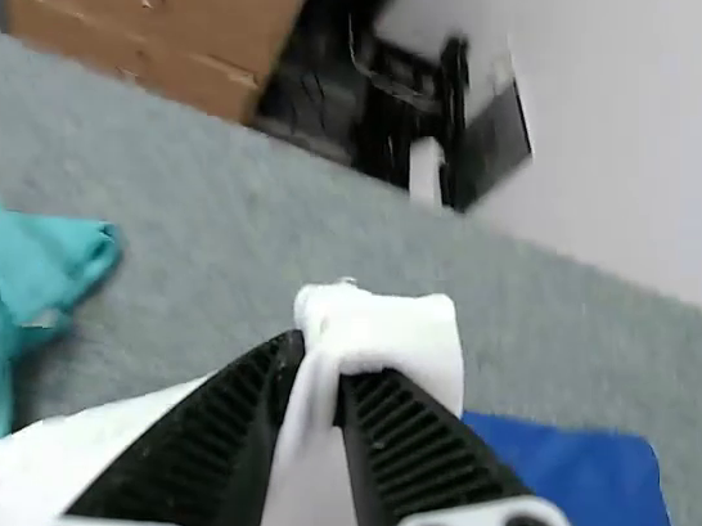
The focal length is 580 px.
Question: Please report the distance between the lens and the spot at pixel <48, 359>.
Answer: 37.1 centimetres

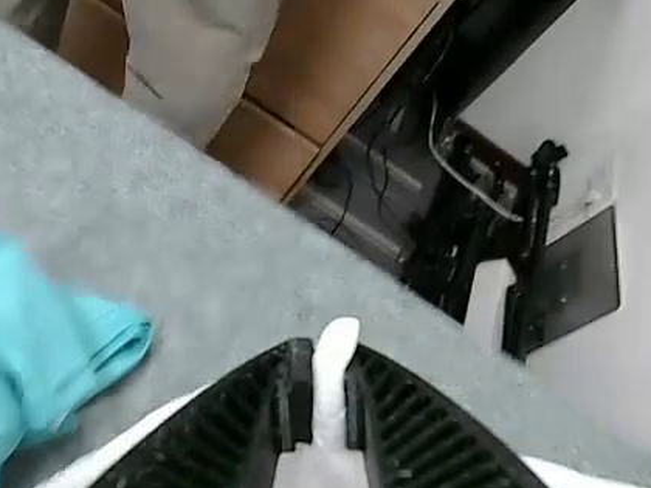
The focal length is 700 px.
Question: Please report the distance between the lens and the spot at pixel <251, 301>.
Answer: 48.5 centimetres

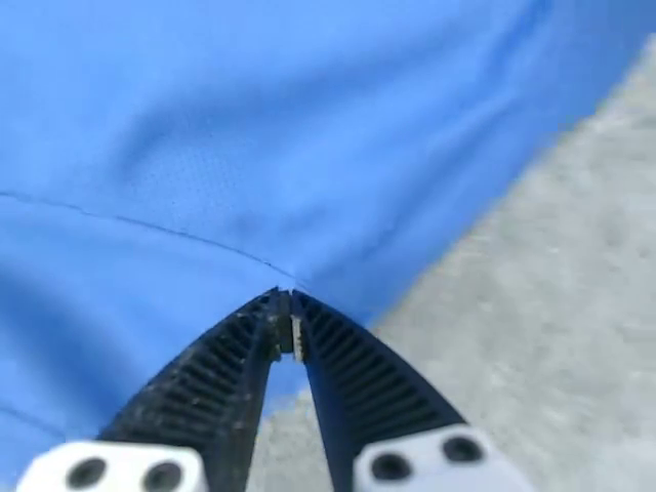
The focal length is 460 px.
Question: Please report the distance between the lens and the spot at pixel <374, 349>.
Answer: 10.6 centimetres

